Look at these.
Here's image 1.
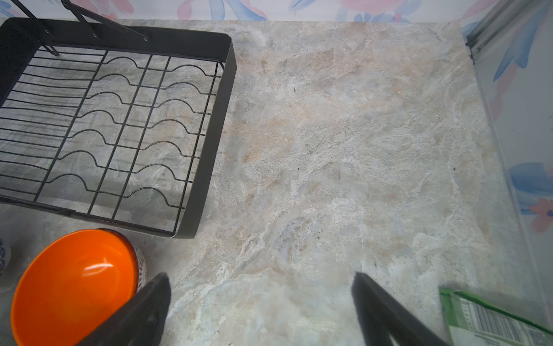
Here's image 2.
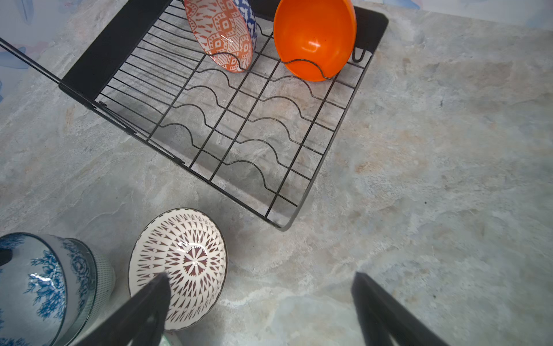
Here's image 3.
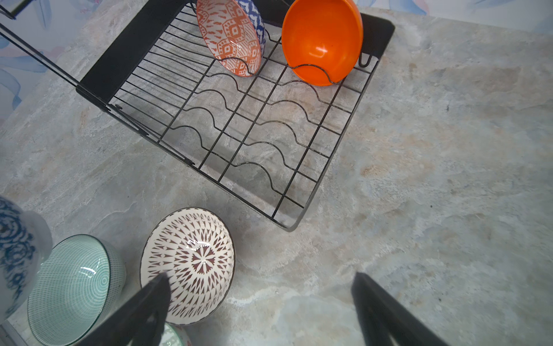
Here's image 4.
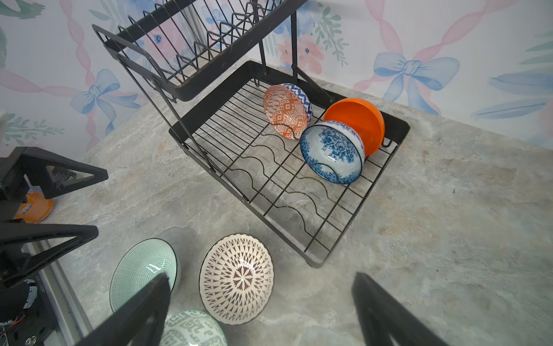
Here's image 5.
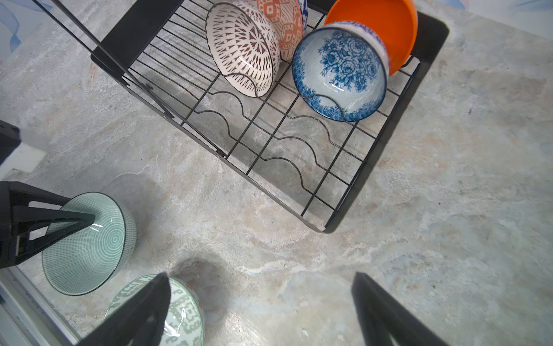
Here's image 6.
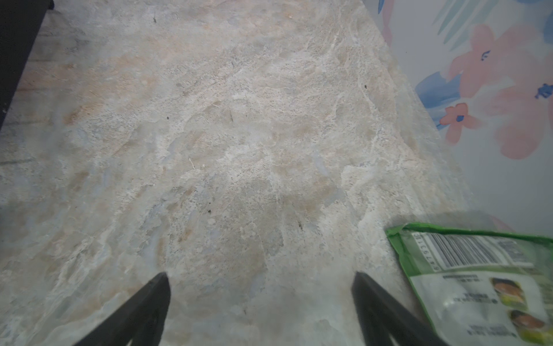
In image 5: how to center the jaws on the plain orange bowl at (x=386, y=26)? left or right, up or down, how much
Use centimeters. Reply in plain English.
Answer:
About 15.5 centimetres to the right and 13.1 centimetres up.
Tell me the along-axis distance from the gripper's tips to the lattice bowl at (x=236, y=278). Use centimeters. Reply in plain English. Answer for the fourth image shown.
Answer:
15.4 centimetres from the fingertips.
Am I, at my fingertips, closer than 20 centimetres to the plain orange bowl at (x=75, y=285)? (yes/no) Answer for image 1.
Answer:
no
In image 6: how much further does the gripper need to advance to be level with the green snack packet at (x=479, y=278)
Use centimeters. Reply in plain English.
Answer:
About 2.4 centimetres along the axis.
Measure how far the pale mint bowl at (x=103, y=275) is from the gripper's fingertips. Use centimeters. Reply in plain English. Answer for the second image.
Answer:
About 22.8 centimetres.
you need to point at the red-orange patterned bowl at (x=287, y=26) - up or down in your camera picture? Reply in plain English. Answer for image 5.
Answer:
Shift up, then it points at the red-orange patterned bowl at (x=287, y=26).
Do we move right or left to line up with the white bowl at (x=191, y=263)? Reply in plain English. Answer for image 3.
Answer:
Left!
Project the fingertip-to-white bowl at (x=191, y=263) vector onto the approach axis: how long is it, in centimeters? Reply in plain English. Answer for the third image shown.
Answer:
Roughly 11.9 centimetres ahead of the tips.
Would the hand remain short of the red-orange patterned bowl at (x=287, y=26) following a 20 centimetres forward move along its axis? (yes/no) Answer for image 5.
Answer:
yes
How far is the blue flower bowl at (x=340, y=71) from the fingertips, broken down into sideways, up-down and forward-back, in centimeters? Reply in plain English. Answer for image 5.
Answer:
Move the gripper 11.4 centimetres to the right, 8.5 centimetres up and 23.8 centimetres forward.
